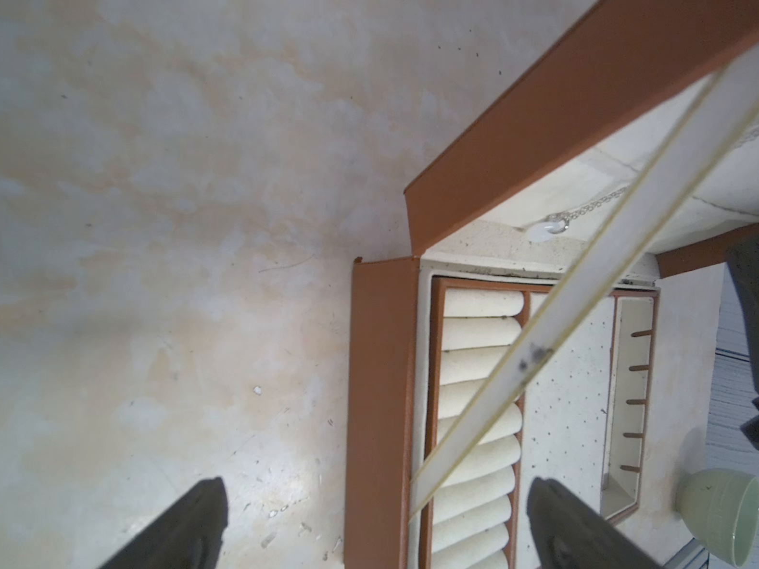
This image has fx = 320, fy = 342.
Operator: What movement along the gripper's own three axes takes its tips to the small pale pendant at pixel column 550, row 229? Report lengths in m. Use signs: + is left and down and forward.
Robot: (-0.08, -0.05, 0.09)
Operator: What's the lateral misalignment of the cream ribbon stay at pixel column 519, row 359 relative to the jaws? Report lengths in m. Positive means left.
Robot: -0.04
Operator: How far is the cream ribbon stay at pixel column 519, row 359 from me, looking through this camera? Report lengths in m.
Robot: 0.09
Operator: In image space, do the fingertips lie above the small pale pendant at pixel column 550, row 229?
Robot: no
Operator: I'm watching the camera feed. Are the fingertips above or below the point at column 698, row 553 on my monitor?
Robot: above
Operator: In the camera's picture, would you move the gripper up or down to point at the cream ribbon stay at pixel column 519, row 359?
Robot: up
